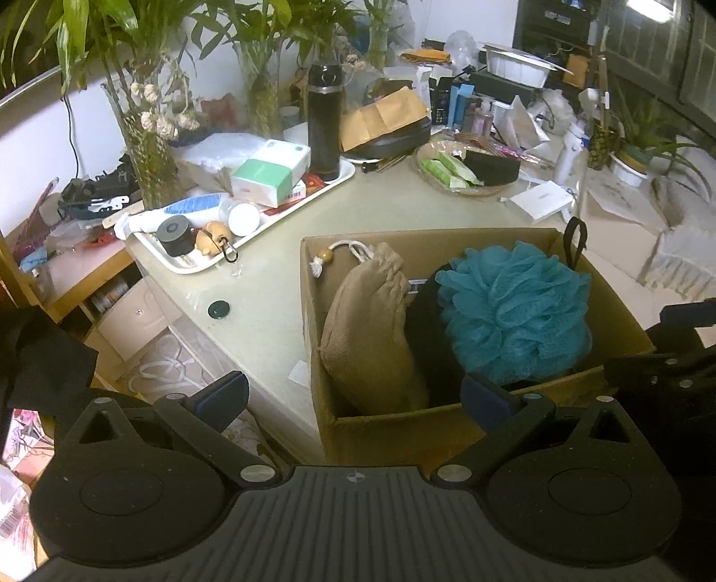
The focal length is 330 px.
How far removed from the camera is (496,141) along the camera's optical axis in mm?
803

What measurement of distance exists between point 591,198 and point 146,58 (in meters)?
1.481

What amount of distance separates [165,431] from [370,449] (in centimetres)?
12.4

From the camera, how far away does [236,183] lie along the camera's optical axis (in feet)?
1.640

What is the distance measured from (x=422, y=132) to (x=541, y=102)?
2.090 feet

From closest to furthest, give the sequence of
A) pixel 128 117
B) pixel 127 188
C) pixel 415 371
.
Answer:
pixel 415 371 → pixel 128 117 → pixel 127 188

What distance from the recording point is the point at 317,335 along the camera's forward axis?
192 millimetres

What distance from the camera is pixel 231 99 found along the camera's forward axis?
808mm

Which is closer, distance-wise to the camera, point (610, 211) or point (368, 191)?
point (368, 191)

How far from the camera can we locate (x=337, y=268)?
10.73 inches

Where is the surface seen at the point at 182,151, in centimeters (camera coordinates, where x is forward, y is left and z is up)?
(55.8, 34.6, 29.6)

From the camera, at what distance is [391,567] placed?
37 millimetres

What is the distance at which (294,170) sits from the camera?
523 millimetres

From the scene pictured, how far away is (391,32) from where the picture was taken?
3.733 feet

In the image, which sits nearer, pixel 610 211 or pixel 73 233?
pixel 73 233

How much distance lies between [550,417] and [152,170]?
618 mm

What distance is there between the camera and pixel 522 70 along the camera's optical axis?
0.736 meters

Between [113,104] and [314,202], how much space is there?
0.406 meters

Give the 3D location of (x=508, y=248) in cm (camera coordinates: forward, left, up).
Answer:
(29.5, -14.9, 4.8)

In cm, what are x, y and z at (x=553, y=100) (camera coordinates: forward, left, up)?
(91.3, -74.4, 73.9)

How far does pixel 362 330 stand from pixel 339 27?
0.844m

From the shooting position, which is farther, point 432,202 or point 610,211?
point 610,211

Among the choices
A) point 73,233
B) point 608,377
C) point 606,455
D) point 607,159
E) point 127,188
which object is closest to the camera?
point 606,455
